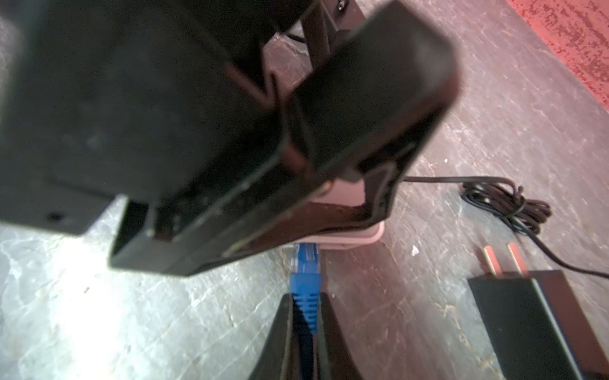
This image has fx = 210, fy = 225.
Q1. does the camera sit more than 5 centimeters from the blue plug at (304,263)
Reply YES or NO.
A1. YES

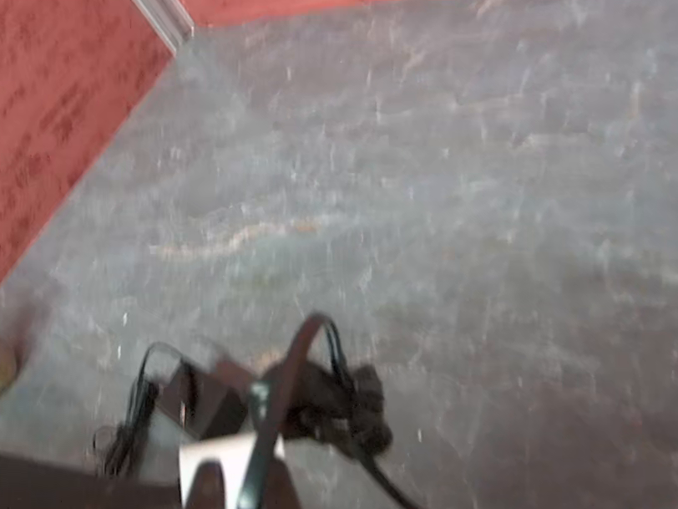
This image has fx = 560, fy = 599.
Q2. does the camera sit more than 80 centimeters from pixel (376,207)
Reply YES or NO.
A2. NO

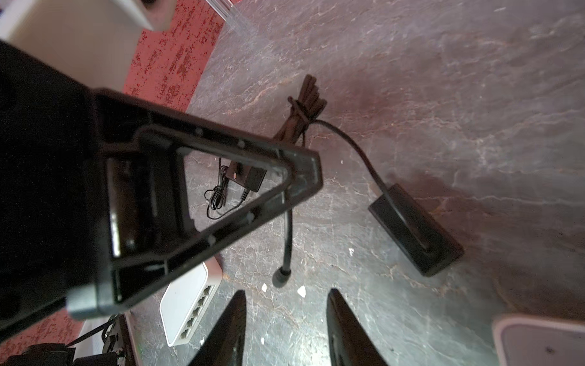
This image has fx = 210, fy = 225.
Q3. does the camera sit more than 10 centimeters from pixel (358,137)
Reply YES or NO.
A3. YES

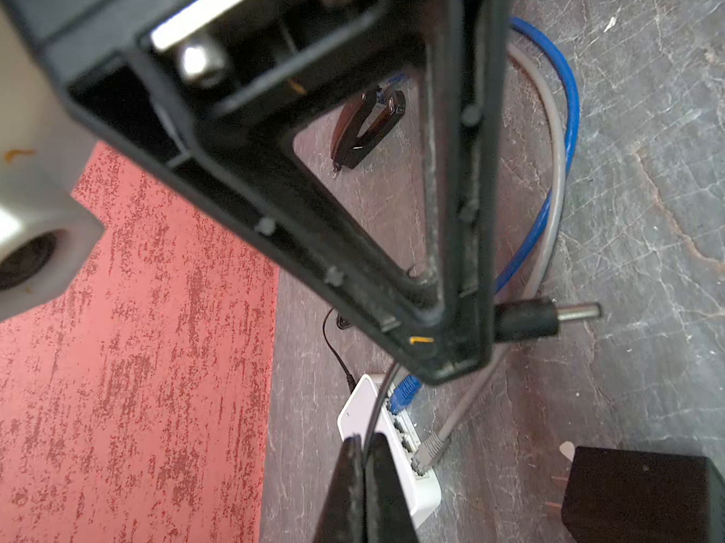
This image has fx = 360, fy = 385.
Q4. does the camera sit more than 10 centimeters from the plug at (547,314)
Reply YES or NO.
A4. NO

